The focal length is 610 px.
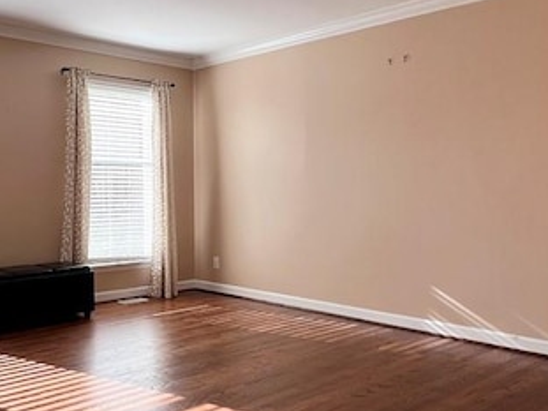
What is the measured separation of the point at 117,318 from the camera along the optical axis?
547 centimetres

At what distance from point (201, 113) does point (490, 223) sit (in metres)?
3.50

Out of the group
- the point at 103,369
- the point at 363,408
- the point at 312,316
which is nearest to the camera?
the point at 363,408

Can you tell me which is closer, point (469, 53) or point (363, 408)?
point (363, 408)

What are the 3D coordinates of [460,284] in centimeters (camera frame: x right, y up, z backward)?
(142, -62, -481)

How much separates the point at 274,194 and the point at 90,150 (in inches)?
73.6

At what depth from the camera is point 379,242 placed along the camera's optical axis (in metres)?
5.31

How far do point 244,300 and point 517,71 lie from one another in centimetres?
339

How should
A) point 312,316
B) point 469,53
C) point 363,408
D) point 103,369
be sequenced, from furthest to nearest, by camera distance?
1. point 312,316
2. point 469,53
3. point 103,369
4. point 363,408

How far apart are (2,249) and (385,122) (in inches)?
141

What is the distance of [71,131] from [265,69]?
6.62 feet

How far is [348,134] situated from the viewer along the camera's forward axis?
5536 mm

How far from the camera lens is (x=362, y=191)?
5438mm

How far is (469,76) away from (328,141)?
1.40m

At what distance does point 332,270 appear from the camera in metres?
5.69

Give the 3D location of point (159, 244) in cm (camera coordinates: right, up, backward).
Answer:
(-125, -42, -650)

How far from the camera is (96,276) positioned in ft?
20.1

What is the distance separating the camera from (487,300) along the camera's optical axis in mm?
4671

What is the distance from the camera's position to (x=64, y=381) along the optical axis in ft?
11.8

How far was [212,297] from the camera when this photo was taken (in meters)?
6.60

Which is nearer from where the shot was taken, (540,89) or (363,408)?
(363,408)

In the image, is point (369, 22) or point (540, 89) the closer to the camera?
point (540, 89)

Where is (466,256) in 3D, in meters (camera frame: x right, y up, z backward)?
(1.45, -0.40, -4.77)
